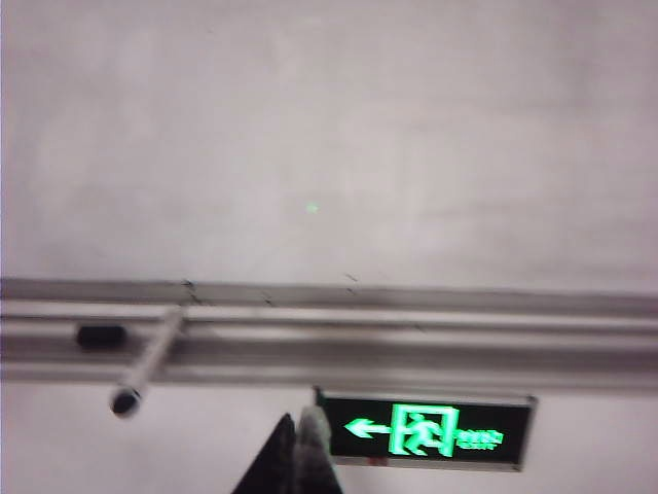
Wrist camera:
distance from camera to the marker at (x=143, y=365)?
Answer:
30.4 centimetres, roughly.
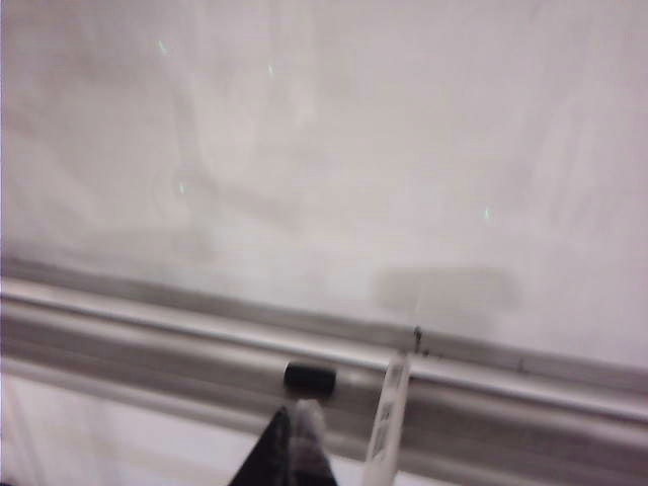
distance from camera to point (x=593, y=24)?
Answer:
20.1 centimetres, roughly.
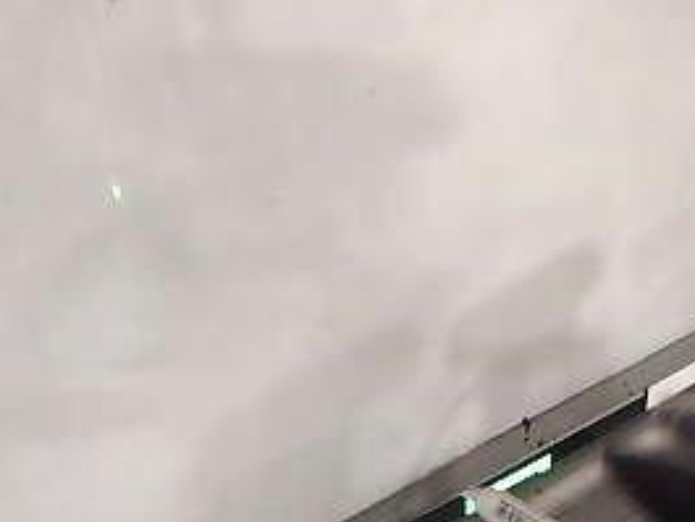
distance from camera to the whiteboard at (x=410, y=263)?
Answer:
40.8 centimetres, roughly.
